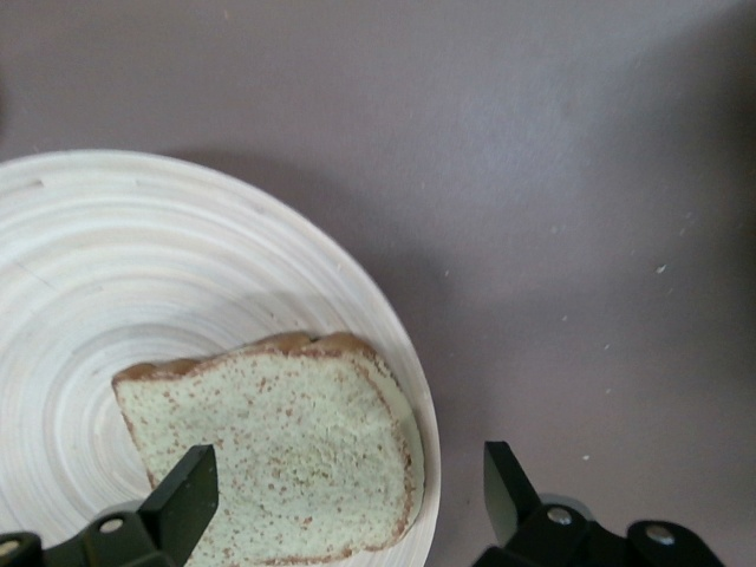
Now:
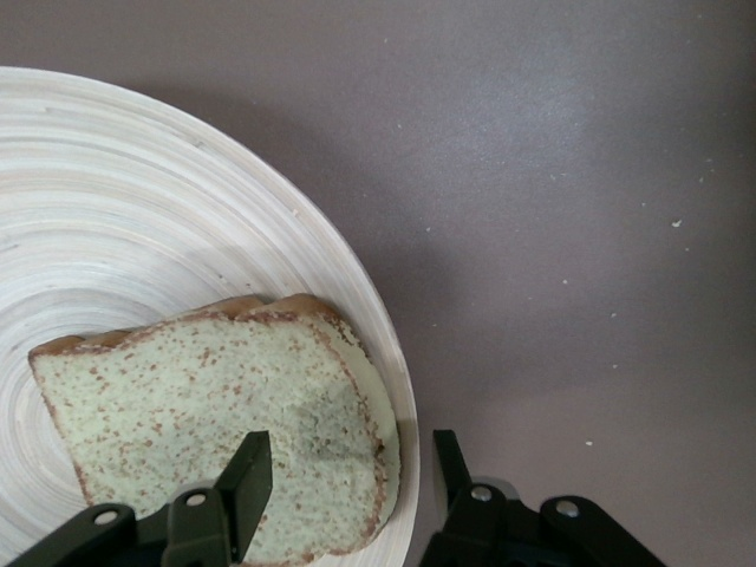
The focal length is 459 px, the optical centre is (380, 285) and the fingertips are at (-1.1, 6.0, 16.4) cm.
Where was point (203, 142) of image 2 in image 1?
[264, 208]
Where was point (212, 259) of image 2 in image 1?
[265, 301]
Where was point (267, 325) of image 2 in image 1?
[316, 360]
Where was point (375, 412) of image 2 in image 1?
[404, 432]
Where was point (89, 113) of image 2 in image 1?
[171, 185]
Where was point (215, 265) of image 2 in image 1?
[268, 306]
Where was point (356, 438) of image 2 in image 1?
[389, 453]
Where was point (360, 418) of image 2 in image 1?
[393, 437]
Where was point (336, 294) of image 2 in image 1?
[370, 332]
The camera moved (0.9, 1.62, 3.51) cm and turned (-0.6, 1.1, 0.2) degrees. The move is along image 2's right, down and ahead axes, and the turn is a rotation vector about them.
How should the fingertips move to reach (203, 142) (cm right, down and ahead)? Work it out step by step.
Match in image 1: (264, 208)
Lens distortion: small
Corrected for the turn = (264, 208) rotated by (0.6, -1.1, -0.2) degrees = (254, 203)
Parallax in y = 203 - 142 = 61 px
Pixels from centre = 203 - 285 = -82 px
Depth = (focal length × move down - pixels from centre × move ahead) / parallax = (459 × 1.62 - (-82) × 3.51) / 61 = (743.58 - (-287.82)) / 61 = 1031.4 / 61 = 16.9 cm
Right of the camera = (x - centre x) × depth / focal length = (203 - 380) × 16.9 / 459 = -6.5 cm
Down from the camera = (y - centre y) × depth / focal length = (142 - 285) × 16.9 / 459 = -5.3 cm
Offset = (right, down, depth) - fingertips = (-6.5, -5.3, 16.9) - (-1.1, 6.0, 16.4) = (-5.4, -11.3, 0.5) cm
Between the fingers? no
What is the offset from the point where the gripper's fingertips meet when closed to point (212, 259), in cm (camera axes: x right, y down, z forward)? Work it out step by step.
Match in image 1: (265, 301)
Lens distortion: small
Corrected for the turn = (265, 301) rotated by (0.6, -1.1, -0.2) degrees = (256, 297)
Parallax in x = 256 - 212 = 44 px
Pixels from centre = 256 - 380 = -124 px
Depth = (focal length × move right - pixels from centre × move ahead) / parallax = (459 × 0.9 - (-124) × 3.51) / 44 = (413.1 - (-435.24)) / 44 = 848.34 / 44 = 19.3 cm
Right of the camera = (x - centre x) × depth / focal length = (212 - 380) × 19.3 / 459 = -7.1 cm
Down from the camera = (y - centre y) × depth / focal length = (259 - 285) × 19.3 / 459 = -1.1 cm
Offset = (right, down, depth) - fingertips = (-7.1, -1.1, 19.3) - (-1.1, 6.0, 16.4) = (-6.0, -7.1, 2.9) cm
Between the fingers? no
